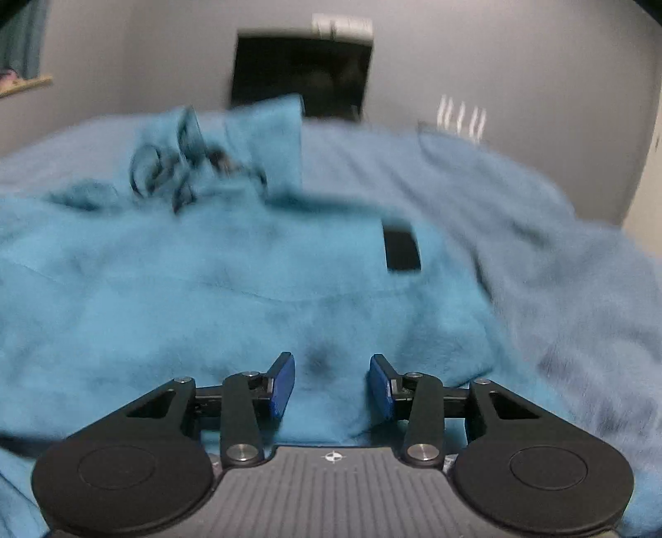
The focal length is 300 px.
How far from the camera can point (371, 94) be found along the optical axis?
5.228ft

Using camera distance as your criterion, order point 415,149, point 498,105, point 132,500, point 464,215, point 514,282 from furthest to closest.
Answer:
point 498,105 > point 415,149 > point 464,215 > point 514,282 > point 132,500

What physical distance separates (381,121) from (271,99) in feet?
2.20

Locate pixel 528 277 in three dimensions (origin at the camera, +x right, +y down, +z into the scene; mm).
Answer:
(233, -10, 318)

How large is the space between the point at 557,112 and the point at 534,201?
170.8 cm

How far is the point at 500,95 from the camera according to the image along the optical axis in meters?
1.45

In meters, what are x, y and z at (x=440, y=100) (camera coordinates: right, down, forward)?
(0.652, -1.118, 1.549)

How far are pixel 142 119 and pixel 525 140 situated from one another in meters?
2.07

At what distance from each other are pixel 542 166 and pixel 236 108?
2.06m

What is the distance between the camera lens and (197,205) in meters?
0.33

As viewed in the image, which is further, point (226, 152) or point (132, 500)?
point (226, 152)

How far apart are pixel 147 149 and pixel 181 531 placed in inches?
18.84

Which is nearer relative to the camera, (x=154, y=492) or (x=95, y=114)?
(x=154, y=492)

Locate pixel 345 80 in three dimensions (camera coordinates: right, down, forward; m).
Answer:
(0.074, -1.153, 1.468)

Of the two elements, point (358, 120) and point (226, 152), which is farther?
point (358, 120)

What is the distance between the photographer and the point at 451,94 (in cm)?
151.7

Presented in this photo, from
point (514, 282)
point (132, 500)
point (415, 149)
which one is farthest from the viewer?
point (415, 149)

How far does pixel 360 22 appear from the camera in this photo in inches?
53.05

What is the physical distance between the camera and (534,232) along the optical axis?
0.38m

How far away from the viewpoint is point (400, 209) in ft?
1.47

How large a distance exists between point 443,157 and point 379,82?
3.979 ft

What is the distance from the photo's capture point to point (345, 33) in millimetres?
1398

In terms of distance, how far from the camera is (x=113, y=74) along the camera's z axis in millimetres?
1492
